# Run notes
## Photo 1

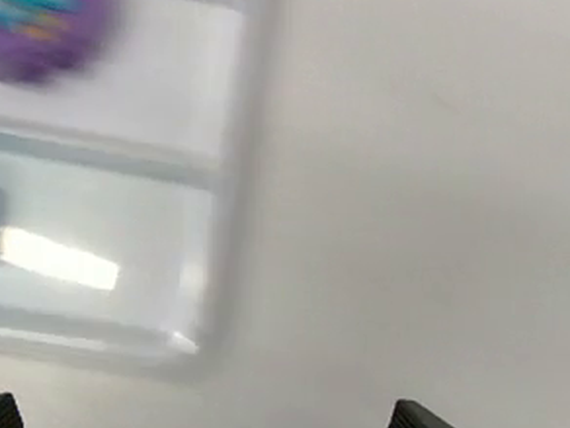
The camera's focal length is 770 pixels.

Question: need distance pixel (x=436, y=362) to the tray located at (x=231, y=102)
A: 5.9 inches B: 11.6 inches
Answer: A

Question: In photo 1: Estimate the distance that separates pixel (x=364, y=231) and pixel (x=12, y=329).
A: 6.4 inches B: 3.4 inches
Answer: A

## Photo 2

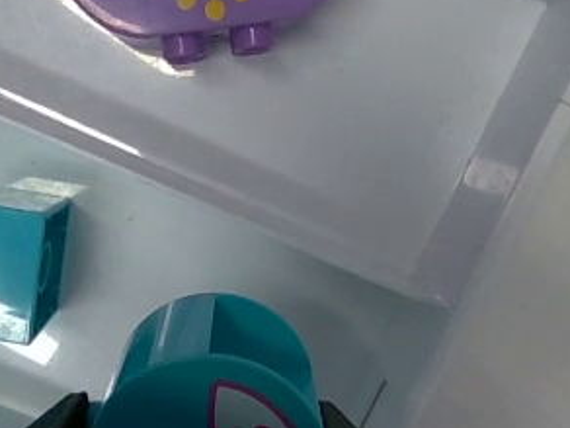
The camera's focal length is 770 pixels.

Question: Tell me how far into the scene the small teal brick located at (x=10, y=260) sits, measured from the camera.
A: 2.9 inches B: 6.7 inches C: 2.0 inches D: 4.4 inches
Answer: B

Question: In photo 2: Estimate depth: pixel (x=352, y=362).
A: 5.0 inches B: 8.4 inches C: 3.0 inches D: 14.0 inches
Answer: B

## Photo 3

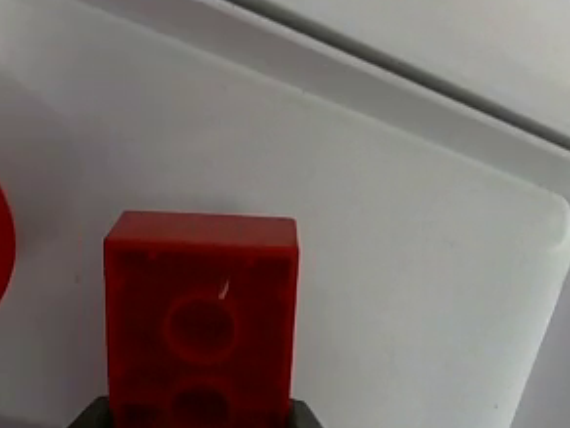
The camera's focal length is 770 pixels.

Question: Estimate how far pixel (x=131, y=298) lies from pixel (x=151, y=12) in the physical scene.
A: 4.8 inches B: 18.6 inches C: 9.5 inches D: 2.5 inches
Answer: D

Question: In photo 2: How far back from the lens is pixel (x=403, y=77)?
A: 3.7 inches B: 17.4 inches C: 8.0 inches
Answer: C

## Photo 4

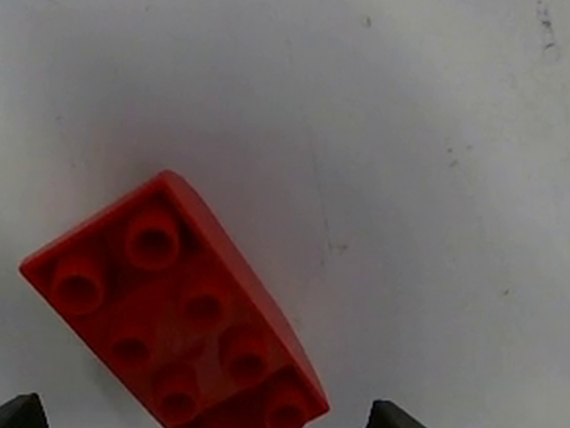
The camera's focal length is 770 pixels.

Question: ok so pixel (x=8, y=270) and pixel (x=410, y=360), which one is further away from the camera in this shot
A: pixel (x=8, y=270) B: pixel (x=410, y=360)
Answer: B

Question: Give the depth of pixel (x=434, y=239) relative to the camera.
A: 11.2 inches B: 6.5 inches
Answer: B

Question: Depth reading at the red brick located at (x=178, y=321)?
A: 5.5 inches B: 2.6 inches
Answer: A

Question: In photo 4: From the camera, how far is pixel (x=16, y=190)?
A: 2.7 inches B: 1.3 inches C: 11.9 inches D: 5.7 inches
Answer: D

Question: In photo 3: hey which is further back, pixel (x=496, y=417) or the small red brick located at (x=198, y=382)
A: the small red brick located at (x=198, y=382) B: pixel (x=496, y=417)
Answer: B

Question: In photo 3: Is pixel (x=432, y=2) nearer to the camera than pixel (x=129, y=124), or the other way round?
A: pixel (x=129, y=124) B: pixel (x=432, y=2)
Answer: A

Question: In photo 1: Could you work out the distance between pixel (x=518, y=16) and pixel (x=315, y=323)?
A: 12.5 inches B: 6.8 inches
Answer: B

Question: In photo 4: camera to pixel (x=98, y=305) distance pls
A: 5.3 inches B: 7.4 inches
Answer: A

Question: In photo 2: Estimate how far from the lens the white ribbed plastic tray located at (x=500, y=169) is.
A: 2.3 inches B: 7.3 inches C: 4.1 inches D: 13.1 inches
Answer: B

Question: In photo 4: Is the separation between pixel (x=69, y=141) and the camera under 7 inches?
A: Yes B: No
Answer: A

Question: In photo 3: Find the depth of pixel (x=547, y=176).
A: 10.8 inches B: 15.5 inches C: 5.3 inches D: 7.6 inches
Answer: D

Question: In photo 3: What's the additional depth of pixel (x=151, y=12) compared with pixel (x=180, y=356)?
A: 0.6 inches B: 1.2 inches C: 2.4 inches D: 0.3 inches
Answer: B

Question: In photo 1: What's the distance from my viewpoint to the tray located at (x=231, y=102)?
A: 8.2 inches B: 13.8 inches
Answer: B

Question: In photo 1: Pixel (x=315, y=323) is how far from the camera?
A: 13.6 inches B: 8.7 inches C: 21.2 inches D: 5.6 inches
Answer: A

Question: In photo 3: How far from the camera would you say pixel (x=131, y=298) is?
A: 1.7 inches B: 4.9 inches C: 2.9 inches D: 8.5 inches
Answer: B

